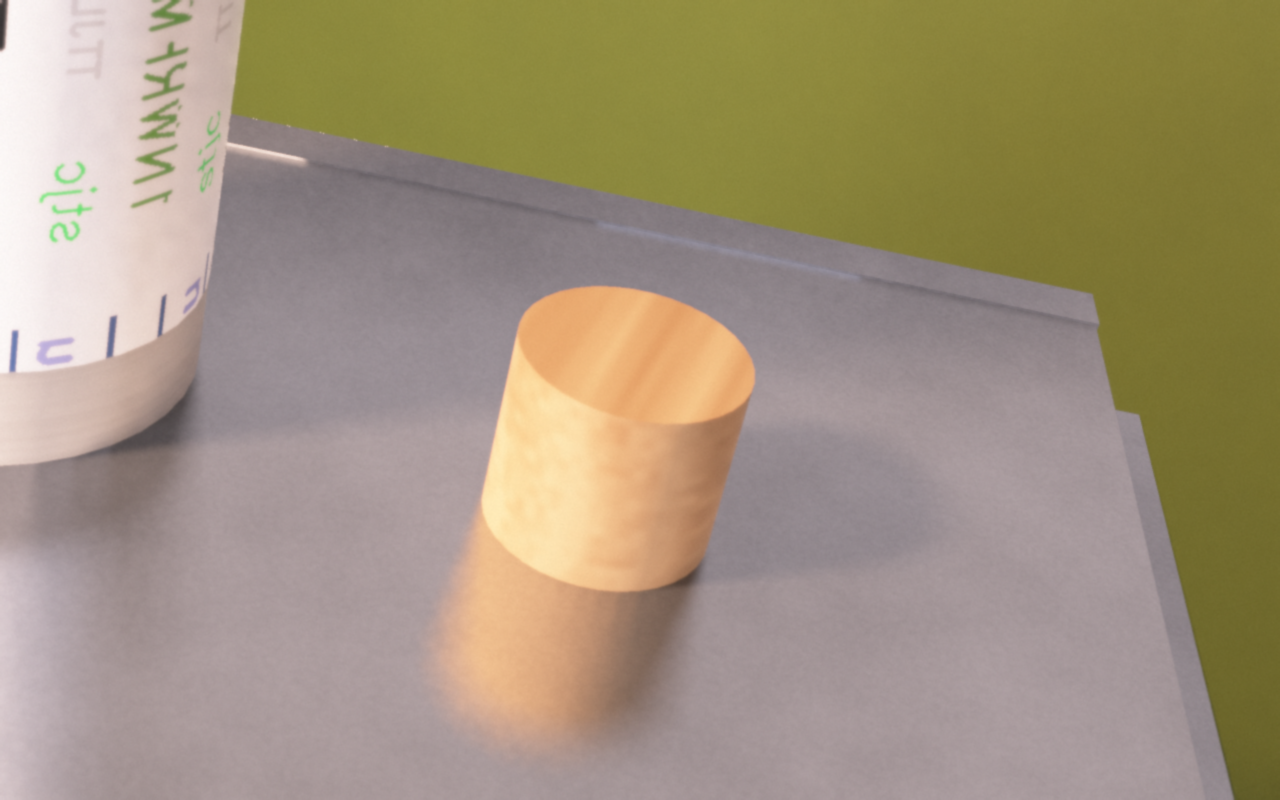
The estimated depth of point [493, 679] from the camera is 290 millimetres.
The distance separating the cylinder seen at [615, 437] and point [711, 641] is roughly 31 millimetres.
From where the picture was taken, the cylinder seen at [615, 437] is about 296 millimetres away.
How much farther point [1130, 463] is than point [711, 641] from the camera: 82 millimetres.
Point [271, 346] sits 340 millimetres from the camera.
